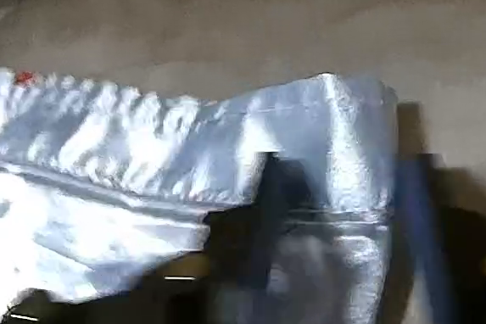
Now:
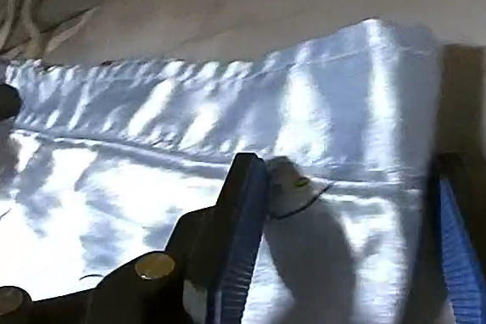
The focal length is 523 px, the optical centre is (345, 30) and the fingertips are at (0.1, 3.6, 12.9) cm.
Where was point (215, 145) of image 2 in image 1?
[164, 186]
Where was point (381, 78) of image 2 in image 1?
[341, 128]
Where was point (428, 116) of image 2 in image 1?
[390, 164]
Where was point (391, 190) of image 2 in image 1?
[360, 228]
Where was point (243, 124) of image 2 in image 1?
[198, 168]
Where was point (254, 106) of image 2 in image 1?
[206, 151]
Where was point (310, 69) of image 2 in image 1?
[265, 118]
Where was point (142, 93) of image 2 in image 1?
[70, 123]
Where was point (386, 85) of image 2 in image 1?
[347, 134]
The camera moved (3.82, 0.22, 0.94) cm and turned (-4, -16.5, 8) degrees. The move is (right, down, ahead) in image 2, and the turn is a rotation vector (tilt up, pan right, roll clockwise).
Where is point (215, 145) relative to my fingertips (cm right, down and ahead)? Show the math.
Match in image 1: (164, 186)
Lens distortion: noticeable, but triangulation still works here
With the camera's turn undone = (164, 186) rotated by (4, 16.5, -8) degrees = (342, 152)
Parallax in x = 342 − 215 = 127 px
Pixels from centre = 342 − 345 = -3 px
Depth = (focal length × move right − pixels from centre × move ahead) ÷ parallax = (523 × 3.82 − (-3) × 0.94) ÷ 127 = (1997.86 − (-2.82)) ÷ 127 = 2000.68 ÷ 127 = 15.8 cm
Right of the camera ≈ -4.0 cm
Down from the camera ≈ 3.6 cm
From the fingertips = (right, down, depth) − fingertips = (-4.0, 3.6, 15.8) − (0.1, 3.6, 12.9) = (-4.1, 0.0, 2.9) cm
Would closing now pinch that exact spot? no
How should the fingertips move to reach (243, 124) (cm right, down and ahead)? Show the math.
Match in image 1: (198, 168)
Lens distortion: noticeable, but triangulation still works here
With the camera's turn undone = (198, 168) rotated by (4, 16.5, -8) degrees = (370, 134)
Parallax in x = 370 − 243 = 127 px
Pixels from centre = 370 − 345 = 25 px
Depth = (focal length × move right − pixels from centre × move ahead) ÷ parallax = (523 × 3.82 − 25 × 0.94) ÷ 127 = (1997.86 − 23.5) ÷ 127 = 1974.36 ÷ 127 = 15.5 cm
Right of the camera = (x − centre x) × depth ÷ focal length = (243 − 345) × 15.5 ÷ 523 = -3.0 cm
Down from the camera = (y − centre y) × depth ÷ focal length = (124 − 30) × 15.5 ÷ 523 = 2.8 cm
From the fingertips = (right, down, depth) − fingertips = (-3.0, 2.8, 15.5) − (0.1, 3.6, 12.9) = (-3.1, -0.8, 2.6) cm
Would closing now pinch that exact spot? no
